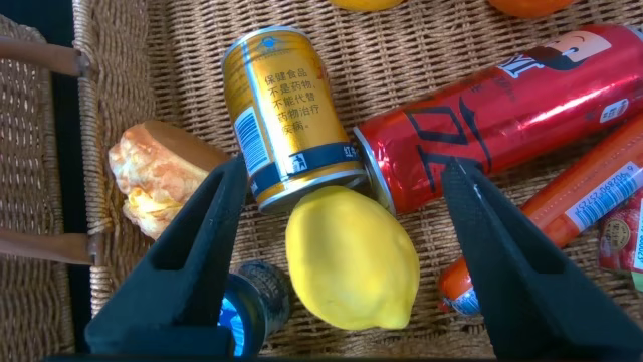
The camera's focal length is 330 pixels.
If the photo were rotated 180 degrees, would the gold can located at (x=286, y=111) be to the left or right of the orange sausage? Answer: right
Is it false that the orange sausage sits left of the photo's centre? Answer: yes
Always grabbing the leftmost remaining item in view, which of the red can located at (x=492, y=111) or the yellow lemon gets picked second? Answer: the red can
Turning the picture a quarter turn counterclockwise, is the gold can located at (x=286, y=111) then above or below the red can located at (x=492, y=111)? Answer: below
